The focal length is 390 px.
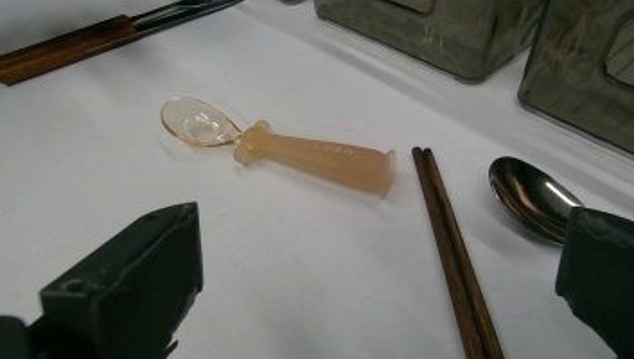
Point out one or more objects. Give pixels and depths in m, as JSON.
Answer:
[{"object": "amber plastic spoon", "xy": [309, 153], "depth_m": 0.186}, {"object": "metal spoon", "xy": [528, 196], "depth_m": 0.146}]

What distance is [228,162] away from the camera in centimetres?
20.5

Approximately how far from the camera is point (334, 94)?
23.3 cm

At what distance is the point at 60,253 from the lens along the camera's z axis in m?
0.179

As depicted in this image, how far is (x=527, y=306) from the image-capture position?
131 millimetres

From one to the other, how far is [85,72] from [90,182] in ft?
0.412

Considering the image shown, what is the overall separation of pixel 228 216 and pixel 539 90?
0.163 metres

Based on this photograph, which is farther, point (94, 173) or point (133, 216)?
point (94, 173)

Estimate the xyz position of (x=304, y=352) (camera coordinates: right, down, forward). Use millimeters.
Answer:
(-4, 59, 132)

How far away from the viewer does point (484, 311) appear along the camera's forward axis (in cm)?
12.9

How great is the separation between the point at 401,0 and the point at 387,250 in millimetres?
155

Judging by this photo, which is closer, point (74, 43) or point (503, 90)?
point (503, 90)

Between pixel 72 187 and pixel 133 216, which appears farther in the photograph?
pixel 72 187

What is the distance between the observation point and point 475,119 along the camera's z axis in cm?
20.0

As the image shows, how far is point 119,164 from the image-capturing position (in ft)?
0.708

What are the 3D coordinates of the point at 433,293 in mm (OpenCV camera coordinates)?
(43, 42, 140)

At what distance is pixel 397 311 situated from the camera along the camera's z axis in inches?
5.39

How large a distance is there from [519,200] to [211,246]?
0.417 ft
